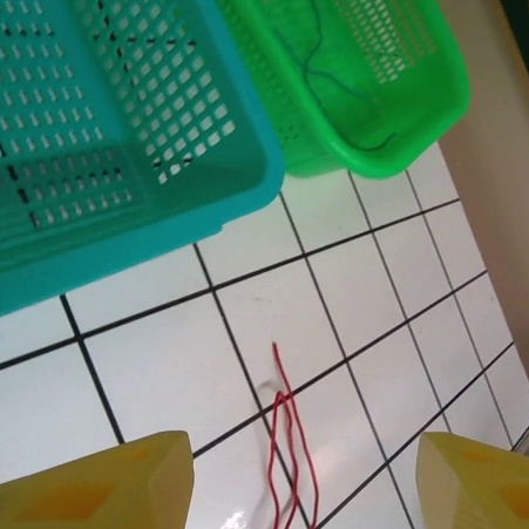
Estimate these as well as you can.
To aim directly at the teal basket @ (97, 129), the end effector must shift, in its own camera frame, up.
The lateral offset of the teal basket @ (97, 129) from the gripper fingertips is 13.9 centimetres to the left.
